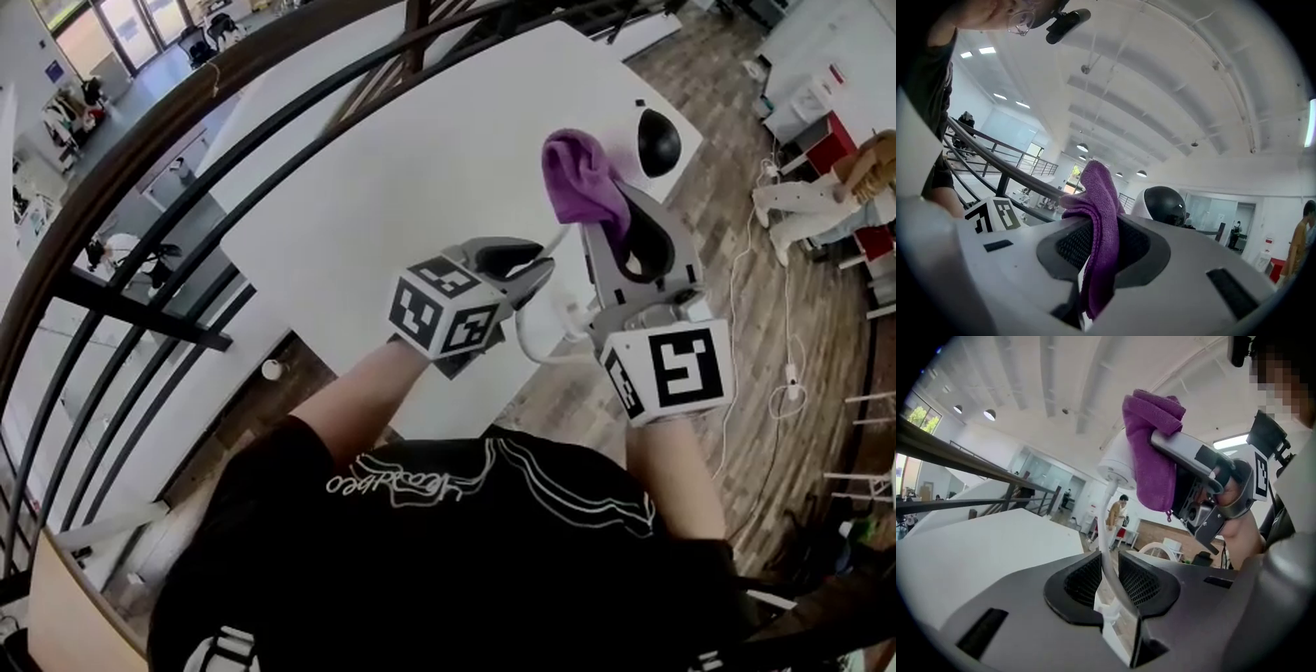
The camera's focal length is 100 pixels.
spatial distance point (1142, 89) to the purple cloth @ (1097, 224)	3.22 metres.
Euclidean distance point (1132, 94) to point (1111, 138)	3.04 metres.
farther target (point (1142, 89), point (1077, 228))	Point (1142, 89).
